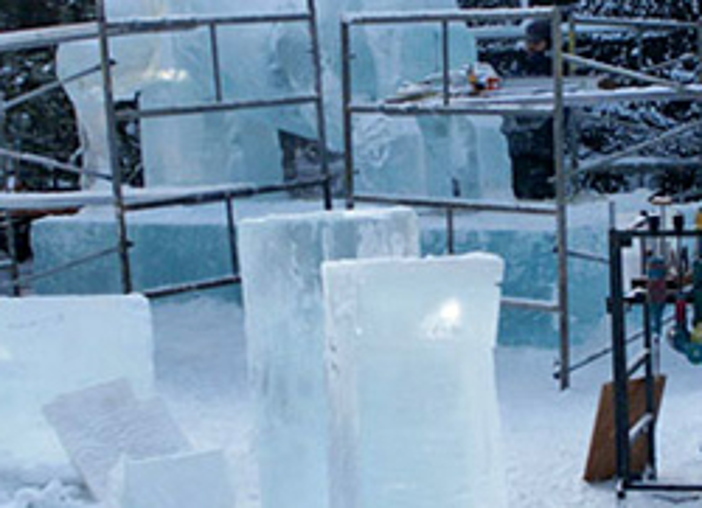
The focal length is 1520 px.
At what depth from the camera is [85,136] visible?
413 inches

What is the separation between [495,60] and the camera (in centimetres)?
1168

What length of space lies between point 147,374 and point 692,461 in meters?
2.12

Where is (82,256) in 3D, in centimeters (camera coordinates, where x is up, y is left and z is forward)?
(-1, 162, 939)

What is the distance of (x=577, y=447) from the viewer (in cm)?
611

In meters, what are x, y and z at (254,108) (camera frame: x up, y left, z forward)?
(0.89, 0.59, 9.28)

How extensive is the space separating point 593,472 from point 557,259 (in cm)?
260

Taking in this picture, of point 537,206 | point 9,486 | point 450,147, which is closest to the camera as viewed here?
point 9,486

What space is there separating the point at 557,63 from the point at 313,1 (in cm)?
209

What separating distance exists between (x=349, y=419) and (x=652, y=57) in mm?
7706

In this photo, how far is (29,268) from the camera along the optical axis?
10821 millimetres

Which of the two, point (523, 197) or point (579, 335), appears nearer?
point (579, 335)

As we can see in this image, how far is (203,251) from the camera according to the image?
376 inches

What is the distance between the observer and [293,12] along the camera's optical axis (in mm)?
9474

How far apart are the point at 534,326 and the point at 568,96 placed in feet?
4.67

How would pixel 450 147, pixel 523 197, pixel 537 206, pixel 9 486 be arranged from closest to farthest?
pixel 9 486 → pixel 537 206 → pixel 450 147 → pixel 523 197

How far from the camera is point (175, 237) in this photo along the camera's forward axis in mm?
9635

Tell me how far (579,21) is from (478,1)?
14.2 feet

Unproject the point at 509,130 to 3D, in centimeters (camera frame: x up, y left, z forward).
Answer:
(97, -124, 1180)

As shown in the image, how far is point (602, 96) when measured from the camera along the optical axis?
7352mm

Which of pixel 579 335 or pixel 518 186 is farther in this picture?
pixel 518 186

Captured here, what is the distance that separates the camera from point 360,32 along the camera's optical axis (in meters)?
9.16
